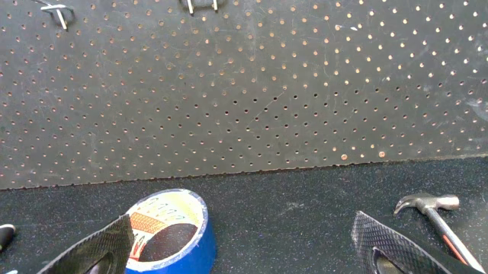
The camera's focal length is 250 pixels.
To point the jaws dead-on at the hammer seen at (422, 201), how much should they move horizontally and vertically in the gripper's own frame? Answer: Go 18.9cm right and 10.9cm down.
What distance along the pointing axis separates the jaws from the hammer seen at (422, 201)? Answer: 13.2cm ahead.
